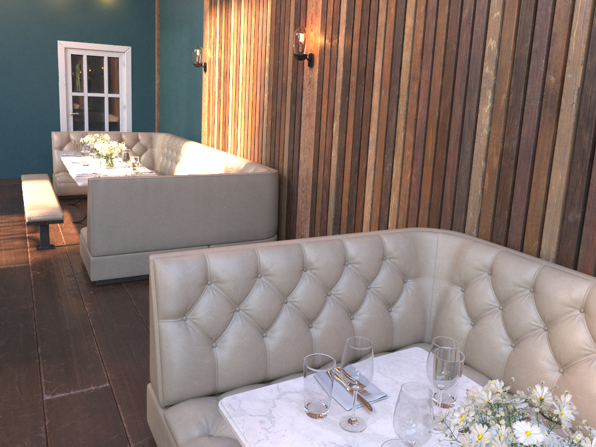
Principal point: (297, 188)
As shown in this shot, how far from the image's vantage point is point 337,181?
4.06 meters

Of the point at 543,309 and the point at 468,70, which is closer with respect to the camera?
the point at 543,309

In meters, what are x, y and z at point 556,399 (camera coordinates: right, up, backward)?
(0.58, -0.47, -1.16)

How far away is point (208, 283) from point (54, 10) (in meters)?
7.55

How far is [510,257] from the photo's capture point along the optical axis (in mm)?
2463

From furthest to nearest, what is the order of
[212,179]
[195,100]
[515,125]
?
[195,100] → [212,179] → [515,125]

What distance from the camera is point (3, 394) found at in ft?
8.53

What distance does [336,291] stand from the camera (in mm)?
2519

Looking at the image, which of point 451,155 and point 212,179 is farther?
point 212,179

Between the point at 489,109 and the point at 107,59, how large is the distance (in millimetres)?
7501

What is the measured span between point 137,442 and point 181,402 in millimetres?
395

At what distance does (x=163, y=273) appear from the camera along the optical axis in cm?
213

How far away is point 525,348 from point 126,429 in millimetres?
1844

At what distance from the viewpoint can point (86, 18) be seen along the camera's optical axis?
8.36 m

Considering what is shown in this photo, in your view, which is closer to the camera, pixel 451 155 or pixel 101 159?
pixel 451 155

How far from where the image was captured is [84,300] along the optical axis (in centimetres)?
378

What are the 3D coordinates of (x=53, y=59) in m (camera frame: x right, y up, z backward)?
(-3.92, 2.07, -8.24)

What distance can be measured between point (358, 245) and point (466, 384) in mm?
1035

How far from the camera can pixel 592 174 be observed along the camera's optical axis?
226 cm

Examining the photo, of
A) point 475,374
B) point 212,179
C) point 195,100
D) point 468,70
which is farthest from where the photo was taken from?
point 195,100

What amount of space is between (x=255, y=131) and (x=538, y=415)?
3889 mm

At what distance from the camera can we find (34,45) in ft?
26.5

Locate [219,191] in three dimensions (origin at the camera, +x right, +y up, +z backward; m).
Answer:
(-0.67, -0.03, -4.38)
